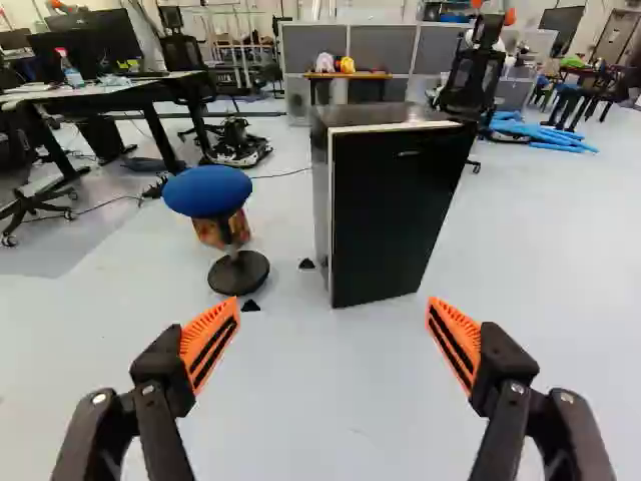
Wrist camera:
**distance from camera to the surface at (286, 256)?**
About 142.7 centimetres.

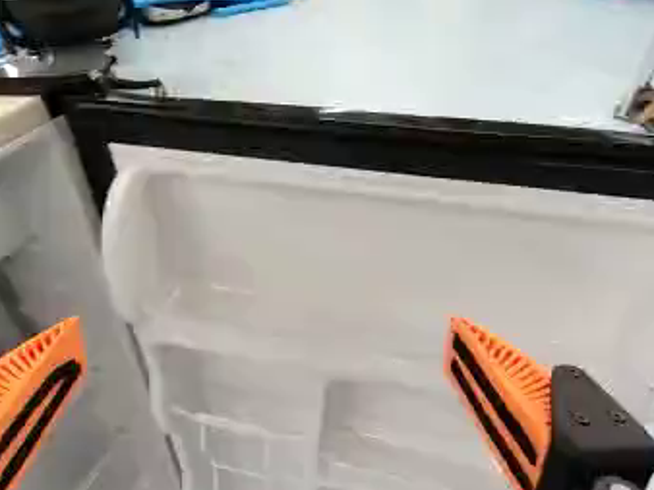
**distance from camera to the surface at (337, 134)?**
About 28.5 centimetres.

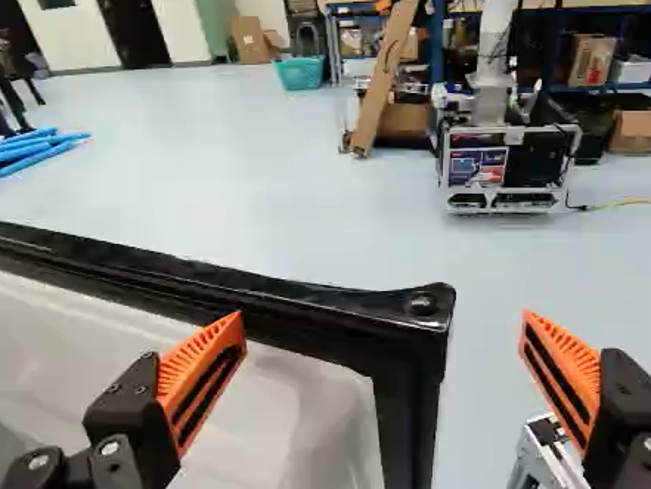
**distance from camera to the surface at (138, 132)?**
About 348.6 centimetres.

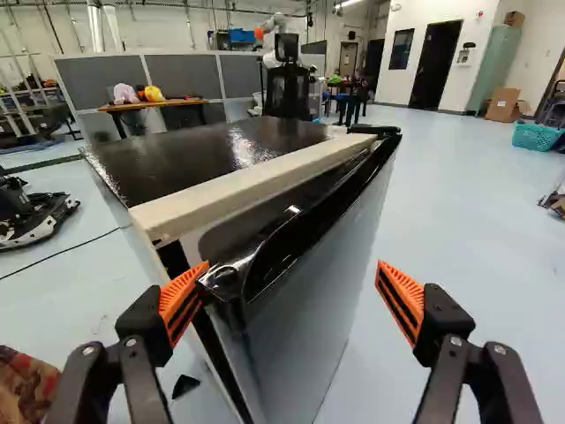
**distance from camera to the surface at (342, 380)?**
About 72.3 centimetres.

